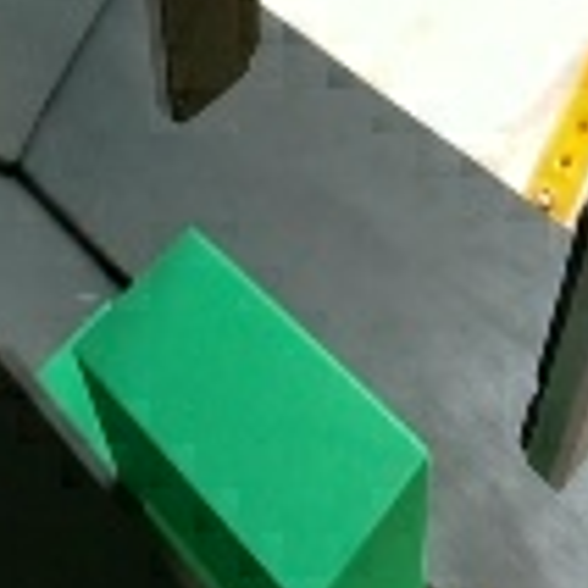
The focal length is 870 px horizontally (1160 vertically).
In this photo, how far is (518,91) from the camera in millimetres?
616

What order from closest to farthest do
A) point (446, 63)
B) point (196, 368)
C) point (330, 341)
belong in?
point (196, 368)
point (330, 341)
point (446, 63)

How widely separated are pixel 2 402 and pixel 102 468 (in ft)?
0.10

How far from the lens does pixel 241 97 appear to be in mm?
571

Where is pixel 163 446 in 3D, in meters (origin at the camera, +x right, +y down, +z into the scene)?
(-0.022, 0.020, 0.149)

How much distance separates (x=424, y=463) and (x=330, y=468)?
1.6 cm

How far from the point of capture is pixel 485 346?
0.46 metres

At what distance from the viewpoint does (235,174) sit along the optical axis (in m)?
0.53

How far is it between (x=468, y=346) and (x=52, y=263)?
0.22 meters

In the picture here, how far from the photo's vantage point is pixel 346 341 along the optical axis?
0.46 metres

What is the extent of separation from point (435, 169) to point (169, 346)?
392 millimetres

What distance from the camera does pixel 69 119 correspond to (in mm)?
566

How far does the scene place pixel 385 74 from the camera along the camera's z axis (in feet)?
2.18

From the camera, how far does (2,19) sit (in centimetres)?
54.4

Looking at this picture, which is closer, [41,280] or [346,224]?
[41,280]

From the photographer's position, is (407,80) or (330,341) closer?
(330,341)

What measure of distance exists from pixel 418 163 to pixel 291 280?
105 millimetres

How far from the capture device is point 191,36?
0.514 feet

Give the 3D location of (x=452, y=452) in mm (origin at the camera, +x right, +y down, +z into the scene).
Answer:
(78, 59, 423)

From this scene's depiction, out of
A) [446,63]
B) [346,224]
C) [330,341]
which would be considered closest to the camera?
[330,341]

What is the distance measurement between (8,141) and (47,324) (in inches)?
6.92

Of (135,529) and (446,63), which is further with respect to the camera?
(446,63)

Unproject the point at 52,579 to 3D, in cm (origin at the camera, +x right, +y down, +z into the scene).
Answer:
(-5.2, 4.6, 18.5)
